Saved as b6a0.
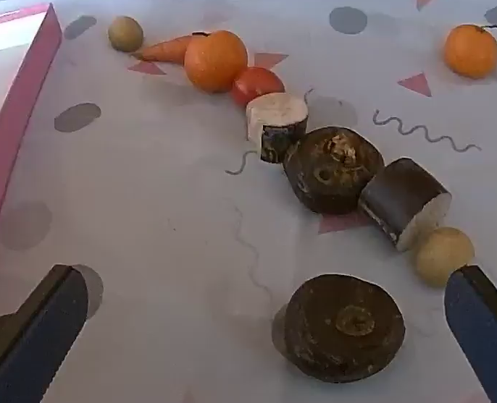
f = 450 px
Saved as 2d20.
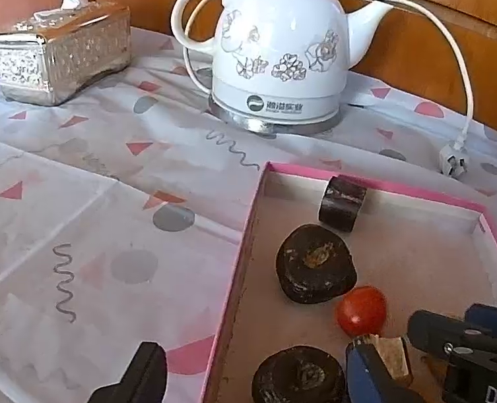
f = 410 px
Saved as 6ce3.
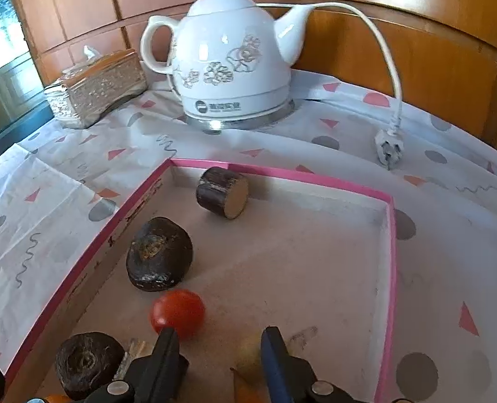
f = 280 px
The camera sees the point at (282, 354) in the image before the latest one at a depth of 17.7 cm.
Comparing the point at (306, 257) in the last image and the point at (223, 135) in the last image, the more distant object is the point at (223, 135) in the last image.
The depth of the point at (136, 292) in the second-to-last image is 23.2 cm.
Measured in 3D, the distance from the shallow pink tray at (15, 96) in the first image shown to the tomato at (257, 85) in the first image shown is 14.5 cm.
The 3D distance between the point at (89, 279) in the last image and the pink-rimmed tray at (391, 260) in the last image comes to 19.4 cm.
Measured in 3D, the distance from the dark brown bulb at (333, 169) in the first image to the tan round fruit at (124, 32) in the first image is 19.0 cm.
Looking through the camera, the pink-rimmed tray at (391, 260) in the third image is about 14.8 cm away.
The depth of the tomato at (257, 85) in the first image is 24.4 cm.
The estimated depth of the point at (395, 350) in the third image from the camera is 13.3 cm.
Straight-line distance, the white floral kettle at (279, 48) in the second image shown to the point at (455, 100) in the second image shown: 26.8 cm.
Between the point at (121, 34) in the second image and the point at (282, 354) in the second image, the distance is 49.6 cm.
